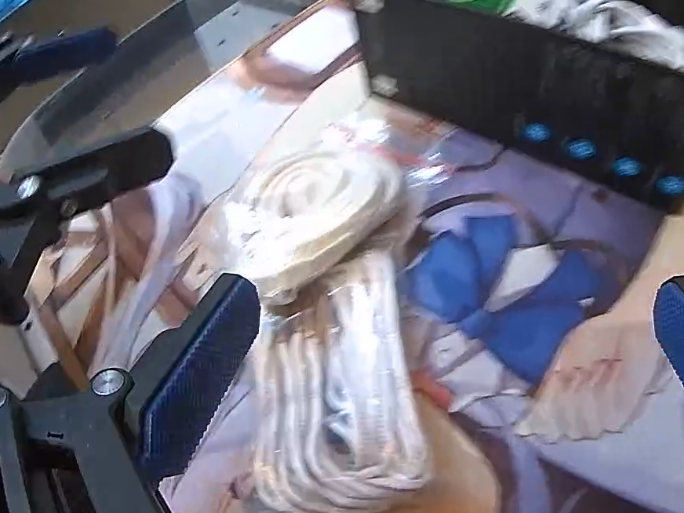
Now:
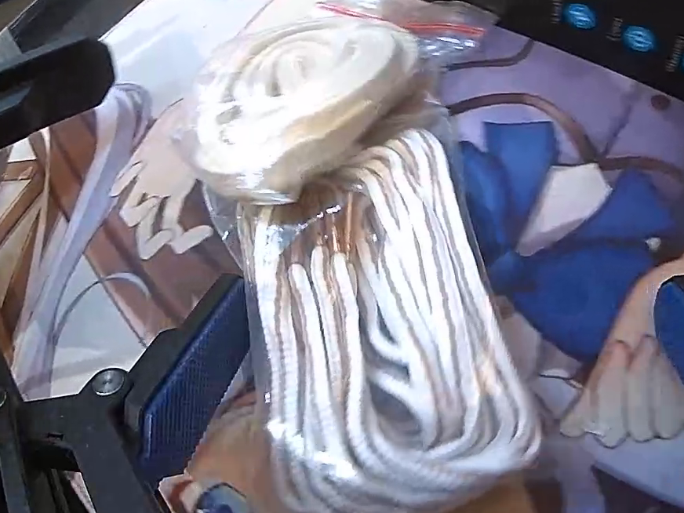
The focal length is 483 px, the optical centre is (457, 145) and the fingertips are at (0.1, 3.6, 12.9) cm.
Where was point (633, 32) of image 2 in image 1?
[577, 144]
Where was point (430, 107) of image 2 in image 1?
[407, 224]
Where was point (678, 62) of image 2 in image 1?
[611, 166]
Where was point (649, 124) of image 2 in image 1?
[589, 212]
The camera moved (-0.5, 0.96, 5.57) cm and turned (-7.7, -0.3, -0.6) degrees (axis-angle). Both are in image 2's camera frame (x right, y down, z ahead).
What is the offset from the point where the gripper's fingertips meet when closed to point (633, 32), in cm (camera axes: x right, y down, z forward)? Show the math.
In image 1: (577, 144)
Lens distortion: too large to triangulate
Depth by eye ≈ 14.5 cm
Right of the camera ≈ 5.6 cm
Down from the camera ≈ -3.6 cm
From the fingertips = (right, down, depth) - fingertips = (5.6, -3.6, 14.5) - (0.1, 3.6, 12.9) = (5.5, -7.2, 1.6) cm
Would the fingertips close on that exact spot? no
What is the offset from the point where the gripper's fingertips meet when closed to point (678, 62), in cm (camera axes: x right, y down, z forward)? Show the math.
In image 1: (611, 166)
Lens distortion: too large to triangulate
Depth by eye ≈ 14.2 cm
Right of the camera ≈ 7.1 cm
Down from the camera ≈ -2.7 cm
From the fingertips = (right, down, depth) - fingertips = (7.1, -2.7, 14.2) - (0.1, 3.6, 12.9) = (7.0, -6.3, 1.3) cm
Would the fingertips close on that exact spot? no
